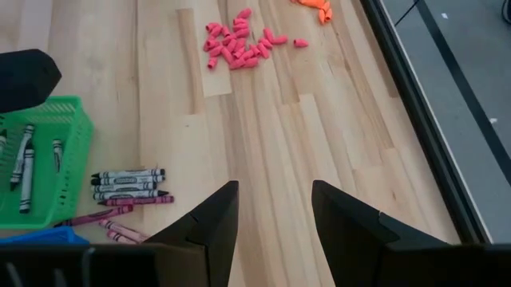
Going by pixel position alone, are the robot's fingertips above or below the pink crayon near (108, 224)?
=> above
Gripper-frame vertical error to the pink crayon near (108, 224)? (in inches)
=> 5.6 in down
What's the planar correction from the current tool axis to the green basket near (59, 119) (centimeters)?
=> 26.5 cm left; 3.1 cm down
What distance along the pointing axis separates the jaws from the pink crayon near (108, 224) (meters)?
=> 0.158 m
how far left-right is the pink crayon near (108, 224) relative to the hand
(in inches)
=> 7.2 in left
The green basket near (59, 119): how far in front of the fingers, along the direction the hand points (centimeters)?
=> 23.1 cm
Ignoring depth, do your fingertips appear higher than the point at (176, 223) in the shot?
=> yes
